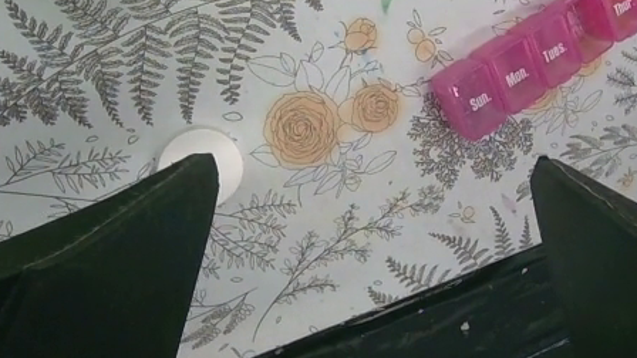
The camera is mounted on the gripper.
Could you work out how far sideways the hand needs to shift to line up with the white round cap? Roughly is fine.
left: 3 in
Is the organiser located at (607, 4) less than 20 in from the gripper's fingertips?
yes
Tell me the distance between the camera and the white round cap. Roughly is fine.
approx. 10 in
